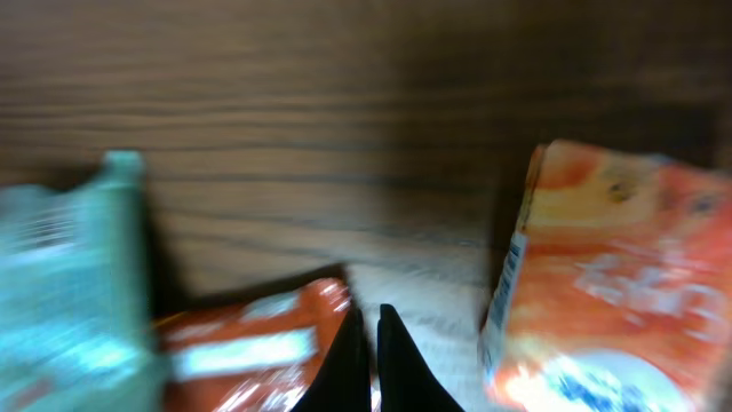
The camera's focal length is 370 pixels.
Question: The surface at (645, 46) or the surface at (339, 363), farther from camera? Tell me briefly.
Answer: The surface at (645, 46) is deeper.

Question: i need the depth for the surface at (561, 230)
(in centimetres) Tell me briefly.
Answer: I'd estimate 10.2 centimeters.

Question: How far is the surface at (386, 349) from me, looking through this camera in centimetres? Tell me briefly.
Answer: 7.0 centimeters, roughly.

